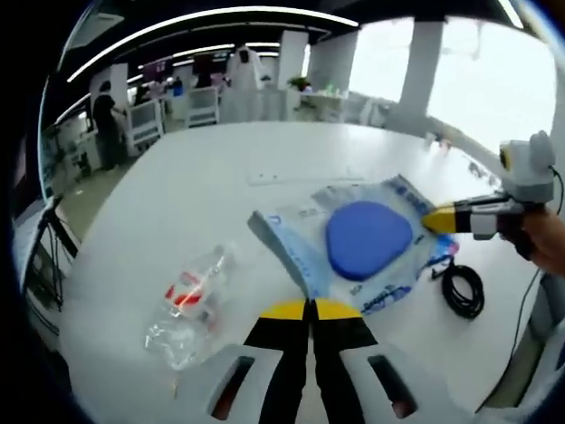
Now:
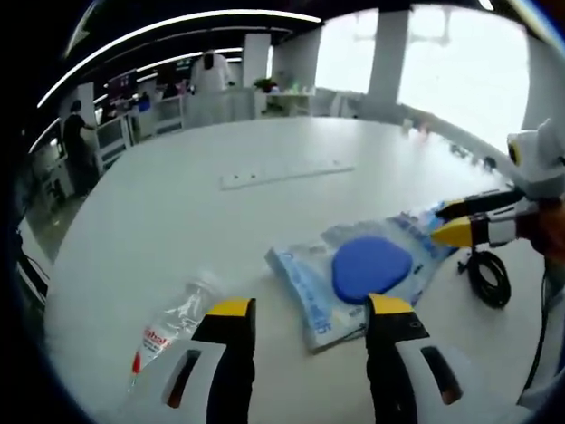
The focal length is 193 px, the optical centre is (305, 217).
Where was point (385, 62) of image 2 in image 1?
[417, 73]
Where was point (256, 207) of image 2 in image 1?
[275, 202]
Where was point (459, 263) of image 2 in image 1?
[433, 270]
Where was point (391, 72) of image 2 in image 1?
[423, 84]
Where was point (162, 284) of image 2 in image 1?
[194, 249]
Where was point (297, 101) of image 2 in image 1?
[329, 103]
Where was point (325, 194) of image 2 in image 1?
hidden
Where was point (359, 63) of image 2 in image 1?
[393, 71]
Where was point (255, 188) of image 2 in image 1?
[276, 186]
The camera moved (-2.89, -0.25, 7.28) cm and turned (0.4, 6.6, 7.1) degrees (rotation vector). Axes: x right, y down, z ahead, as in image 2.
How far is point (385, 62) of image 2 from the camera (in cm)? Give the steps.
In image 1: (417, 73)
Lens distortion: too large to triangulate
Estimated depth ≈ 198.6 cm
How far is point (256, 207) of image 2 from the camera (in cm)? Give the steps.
In image 1: (275, 202)
Lens distortion: small
Corrected for the turn = (275, 202) rotated by (-0.4, -6.6, -7.1) degrees = (250, 208)
Parallax in x = 250 - 256 = -6 px, too small to triangulate
Estimated depth ≈ 28.6 cm
